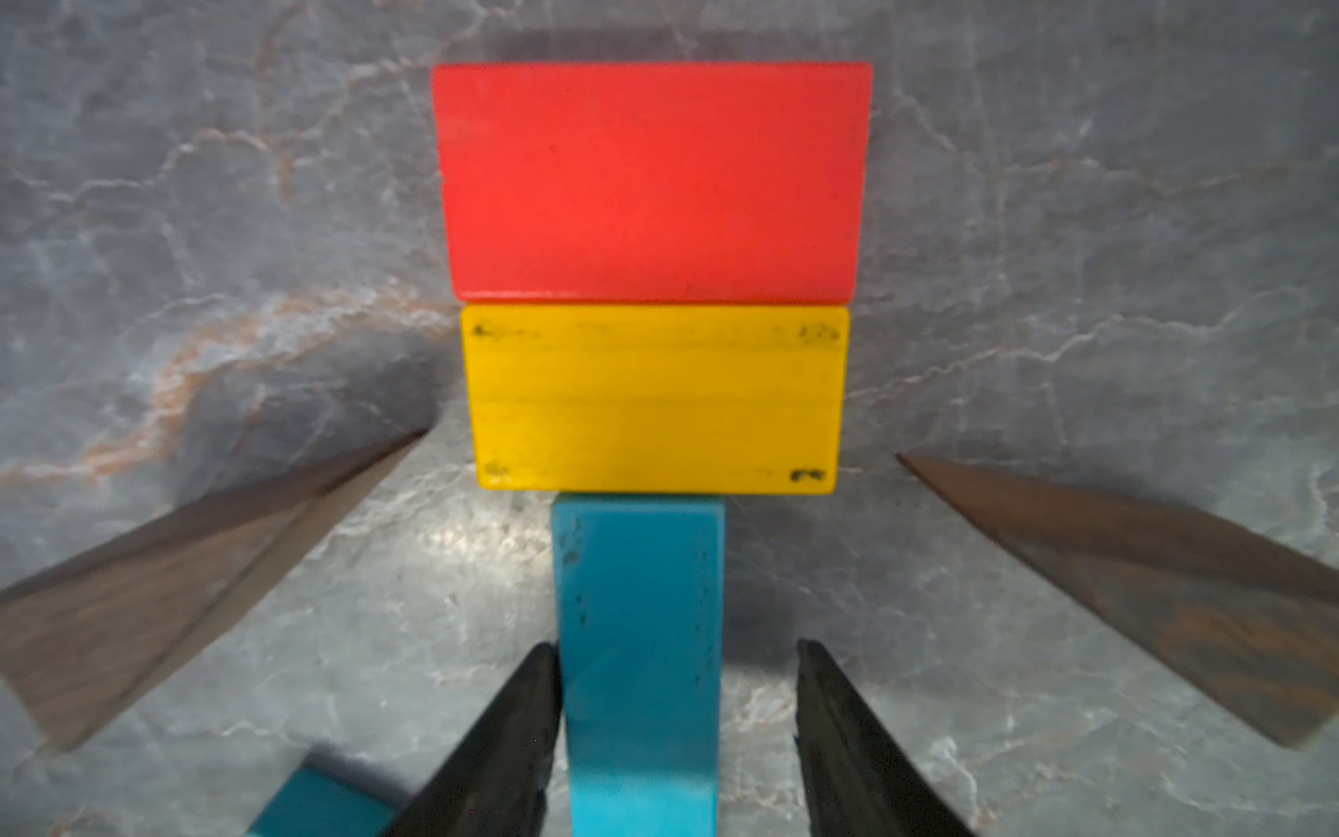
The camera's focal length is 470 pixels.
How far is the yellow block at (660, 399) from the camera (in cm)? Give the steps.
True size ≈ 5.8 cm
Endpoints: (470, 398), (842, 400)
Size in pixels = √((842 − 470)² + (400 − 398)²) = 372 px
Depth = focal length × true size ÷ size in pixels = 470 × 5.8 ÷ 372 = 7.3 cm
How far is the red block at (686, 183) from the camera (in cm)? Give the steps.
True size ≈ 5.9 cm
Endpoints: (443, 183), (863, 183)
Size in pixels = 863 − 443 = 420 px
Depth = focal length × true size ÷ size in pixels = 470 × 5.9 ÷ 420 = 6.6 cm
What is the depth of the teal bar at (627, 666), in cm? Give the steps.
True size ≈ 2.8 cm
Endpoints: (561, 666), (720, 666)
Size in pixels = 720 − 561 = 159 px
Depth = focal length × true size ÷ size in pixels = 470 × 2.8 ÷ 159 = 8.3 cm
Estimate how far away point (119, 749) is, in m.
0.11
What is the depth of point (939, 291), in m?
0.08
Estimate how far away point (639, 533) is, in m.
0.08
